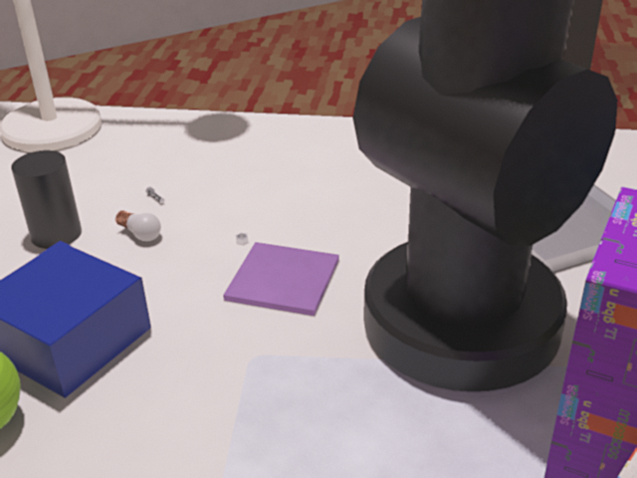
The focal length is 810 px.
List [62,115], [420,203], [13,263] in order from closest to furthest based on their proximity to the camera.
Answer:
[420,203], [13,263], [62,115]

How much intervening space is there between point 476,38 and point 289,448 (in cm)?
26.2

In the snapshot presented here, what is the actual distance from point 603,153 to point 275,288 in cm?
25.6

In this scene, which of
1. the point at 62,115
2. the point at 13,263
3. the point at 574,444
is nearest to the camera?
the point at 574,444

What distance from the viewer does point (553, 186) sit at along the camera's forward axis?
1.519 feet

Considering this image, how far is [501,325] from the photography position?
529mm

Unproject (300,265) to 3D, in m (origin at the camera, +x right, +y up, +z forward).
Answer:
(-0.014, -0.021, 0.636)

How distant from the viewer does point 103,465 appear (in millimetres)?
487

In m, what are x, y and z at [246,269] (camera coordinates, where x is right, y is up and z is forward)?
(-0.056, -0.024, 0.634)

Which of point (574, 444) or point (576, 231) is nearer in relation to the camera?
point (574, 444)

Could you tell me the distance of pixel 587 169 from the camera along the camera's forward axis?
1.571 ft

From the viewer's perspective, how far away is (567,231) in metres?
0.67

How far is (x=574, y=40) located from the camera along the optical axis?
2.17 m

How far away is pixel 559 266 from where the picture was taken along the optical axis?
2.072 feet

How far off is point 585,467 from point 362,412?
186 millimetres

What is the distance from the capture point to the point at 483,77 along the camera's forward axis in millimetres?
432

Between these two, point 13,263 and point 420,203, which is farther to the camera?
point 13,263

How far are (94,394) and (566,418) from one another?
0.32 metres

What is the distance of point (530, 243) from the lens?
1.561 ft

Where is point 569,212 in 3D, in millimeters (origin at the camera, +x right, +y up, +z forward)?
(151, 16, 489)

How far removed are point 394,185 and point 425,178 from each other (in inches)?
10.58

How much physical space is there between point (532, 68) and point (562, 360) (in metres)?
0.22
